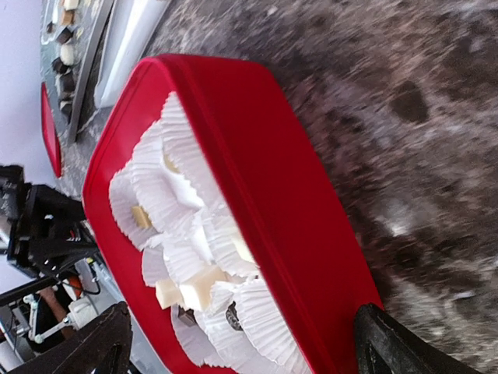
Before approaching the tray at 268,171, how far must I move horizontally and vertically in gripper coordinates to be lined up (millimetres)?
The sideways and vertical offset from the gripper's axis to the tray at 268,171 is 9mm to the right and 53mm up.
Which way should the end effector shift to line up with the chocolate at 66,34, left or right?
left
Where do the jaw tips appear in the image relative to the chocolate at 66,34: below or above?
The jaw tips appear below the chocolate at 66,34 in the image.
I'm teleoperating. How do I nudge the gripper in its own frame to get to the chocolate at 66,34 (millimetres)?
Shift 246mm to the left, 161mm up and 276mm forward.
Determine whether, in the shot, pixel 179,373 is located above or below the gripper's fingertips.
Pixel 179,373 appears below the gripper's fingertips in the shot.
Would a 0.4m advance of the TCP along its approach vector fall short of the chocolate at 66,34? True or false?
false
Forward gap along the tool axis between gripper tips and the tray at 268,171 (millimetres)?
The tray at 268,171 is 23mm ahead.
